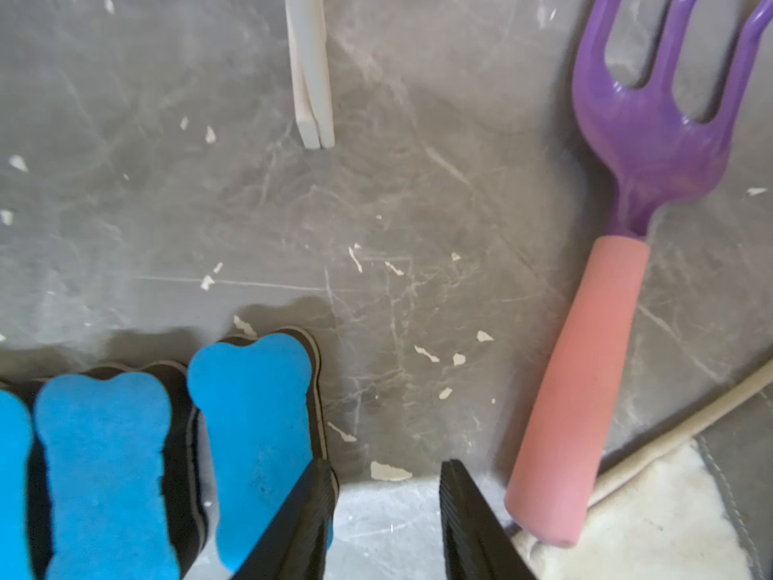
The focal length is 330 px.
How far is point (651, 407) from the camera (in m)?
0.136
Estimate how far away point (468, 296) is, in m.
0.129
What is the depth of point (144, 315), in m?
0.119
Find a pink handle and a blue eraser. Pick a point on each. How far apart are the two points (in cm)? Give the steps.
Pink handle: at (558, 460), depth ≈ 11.5 cm
Blue eraser: at (252, 383), depth ≈ 10.4 cm
Difference in the image plane ≈ 10.7 cm
Depth difference = 11.5 - 10.4 = 1.1 cm
Total distance = √(difference in the image plane² + depth difference²) = √(10.7² + 1.1²) = 10.8 cm
